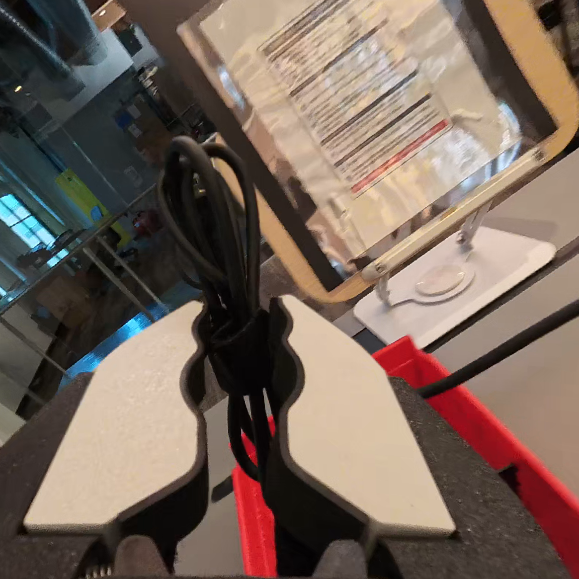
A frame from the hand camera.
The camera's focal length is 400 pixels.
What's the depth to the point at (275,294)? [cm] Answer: Roughly 251.0 centimeters
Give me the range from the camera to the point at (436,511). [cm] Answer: Roughly 6.5 centimeters
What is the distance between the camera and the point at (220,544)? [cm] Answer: Roughly 42.6 centimeters
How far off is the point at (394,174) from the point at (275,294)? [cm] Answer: Roughly 207.4 centimeters
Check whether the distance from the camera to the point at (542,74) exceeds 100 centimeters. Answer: Nope
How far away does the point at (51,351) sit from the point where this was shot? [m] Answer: Roughly 4.484 meters
